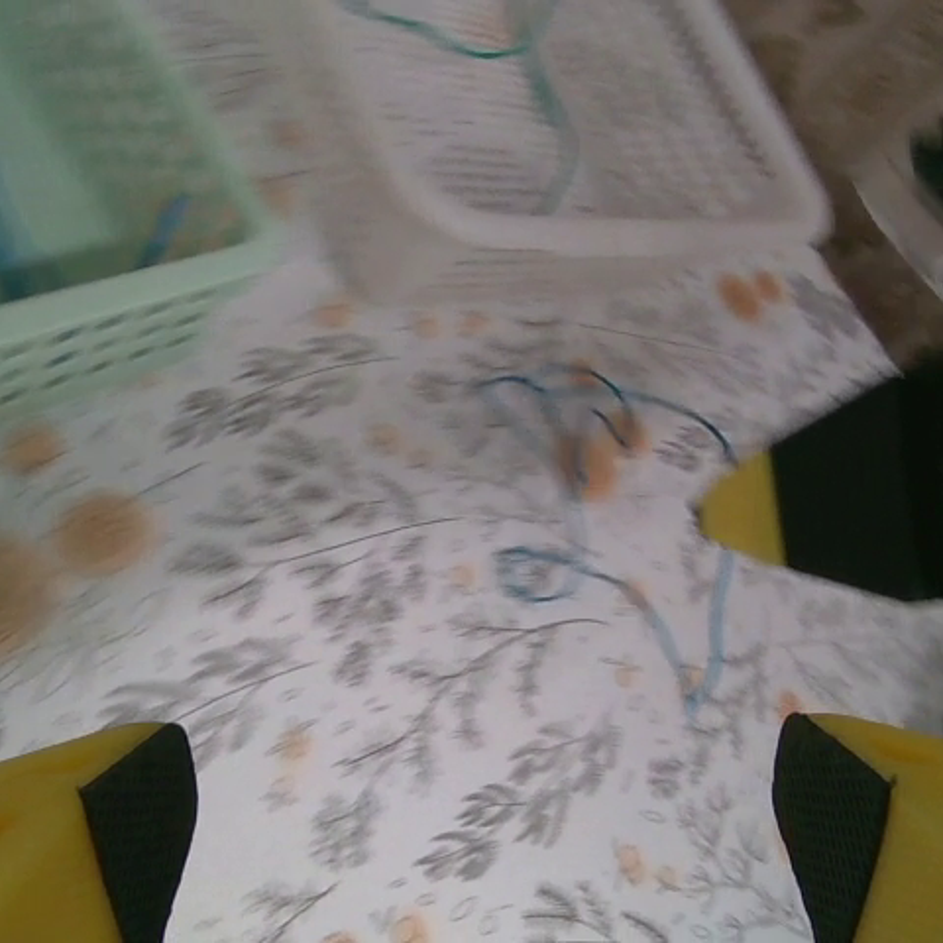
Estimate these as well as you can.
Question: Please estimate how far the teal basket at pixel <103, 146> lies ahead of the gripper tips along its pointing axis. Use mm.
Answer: about 241 mm

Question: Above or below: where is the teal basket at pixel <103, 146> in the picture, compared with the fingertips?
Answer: above

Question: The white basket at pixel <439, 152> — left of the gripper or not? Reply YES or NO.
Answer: YES

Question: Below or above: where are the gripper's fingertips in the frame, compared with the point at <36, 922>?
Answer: above

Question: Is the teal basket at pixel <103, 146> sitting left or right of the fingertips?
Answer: left

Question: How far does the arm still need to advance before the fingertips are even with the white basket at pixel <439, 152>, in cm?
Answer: about 38.5 cm

